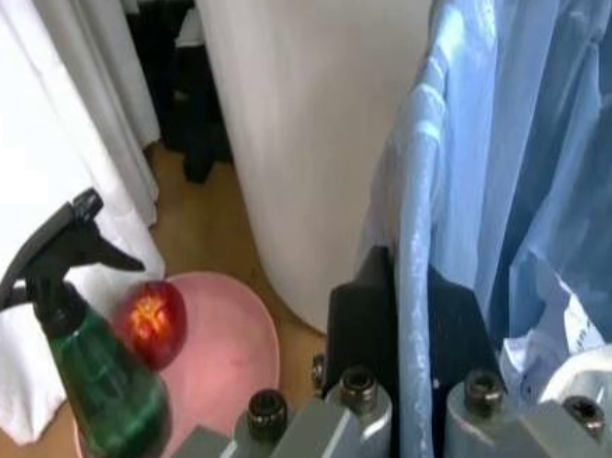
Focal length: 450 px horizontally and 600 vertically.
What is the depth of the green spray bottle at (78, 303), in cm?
38.7
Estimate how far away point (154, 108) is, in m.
0.647
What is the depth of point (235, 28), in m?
0.328
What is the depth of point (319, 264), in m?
0.446
